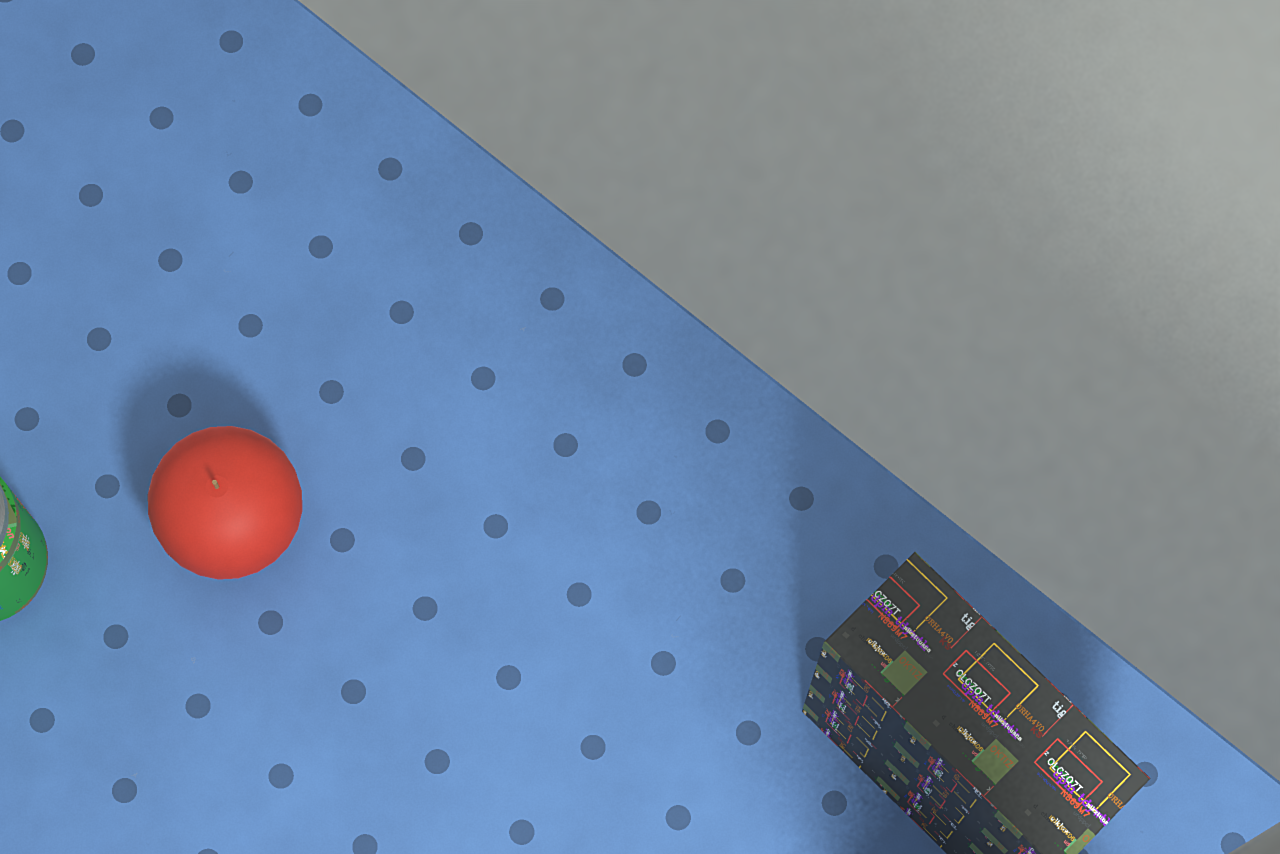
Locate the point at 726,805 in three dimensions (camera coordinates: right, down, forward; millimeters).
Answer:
(46, 202, 1786)

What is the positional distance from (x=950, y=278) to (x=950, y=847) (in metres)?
0.91

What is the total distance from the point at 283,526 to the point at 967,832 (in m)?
0.39

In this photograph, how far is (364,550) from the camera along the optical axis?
1819mm

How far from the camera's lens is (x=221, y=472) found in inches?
68.98

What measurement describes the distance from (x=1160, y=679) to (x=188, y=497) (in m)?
1.00

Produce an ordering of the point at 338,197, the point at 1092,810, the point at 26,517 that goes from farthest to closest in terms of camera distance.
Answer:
the point at 338,197
the point at 26,517
the point at 1092,810

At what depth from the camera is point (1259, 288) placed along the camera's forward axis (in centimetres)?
259.2

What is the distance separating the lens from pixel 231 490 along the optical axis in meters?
1.75

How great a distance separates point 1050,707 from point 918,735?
0.06m

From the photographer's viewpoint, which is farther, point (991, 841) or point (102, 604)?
point (102, 604)

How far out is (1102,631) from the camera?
252.6 centimetres

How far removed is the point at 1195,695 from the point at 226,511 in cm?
100.6

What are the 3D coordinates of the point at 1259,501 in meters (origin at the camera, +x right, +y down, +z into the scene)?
(0.472, 0.057, 2.551)

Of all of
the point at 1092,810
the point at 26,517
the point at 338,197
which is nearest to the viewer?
the point at 1092,810

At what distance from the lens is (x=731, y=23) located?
264.3cm

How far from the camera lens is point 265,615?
1.81m

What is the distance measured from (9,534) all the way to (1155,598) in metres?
1.09

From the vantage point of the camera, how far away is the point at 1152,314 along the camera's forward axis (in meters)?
2.59

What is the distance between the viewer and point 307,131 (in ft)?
6.16

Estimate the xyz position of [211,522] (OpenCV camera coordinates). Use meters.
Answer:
(-0.224, 0.050, 1.748)

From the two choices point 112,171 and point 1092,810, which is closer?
point 1092,810

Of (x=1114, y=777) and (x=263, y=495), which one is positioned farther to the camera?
(x=263, y=495)
